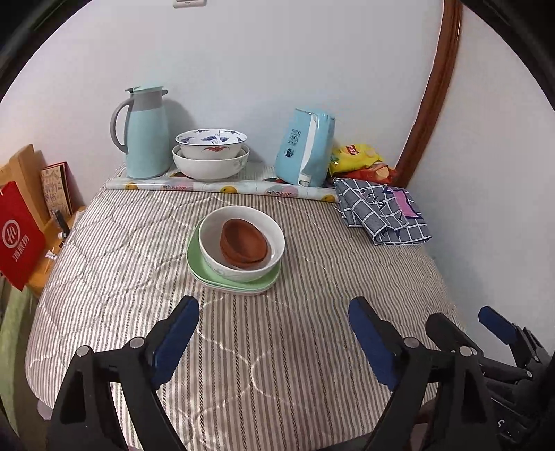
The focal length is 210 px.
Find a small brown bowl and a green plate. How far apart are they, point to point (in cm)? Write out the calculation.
Small brown bowl: pixel (243, 246), depth ~ 30.8 cm
Green plate: pixel (199, 266), depth ~ 28.7 cm
Offset in the image plane ~ 6.7 cm
Depth offset = 30.8 - 28.7 = 2.1 cm
Distance = sqrt(offset in the image plane**2 + depth offset**2) = sqrt(6.7**2 + 2.1**2) = 7.0 cm
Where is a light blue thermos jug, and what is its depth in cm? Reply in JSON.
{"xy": [145, 146], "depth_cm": 41.1}
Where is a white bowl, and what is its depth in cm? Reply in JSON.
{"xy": [211, 226], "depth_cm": 29.8}
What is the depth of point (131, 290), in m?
0.272
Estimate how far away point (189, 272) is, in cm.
32.1
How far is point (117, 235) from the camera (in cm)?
33.6
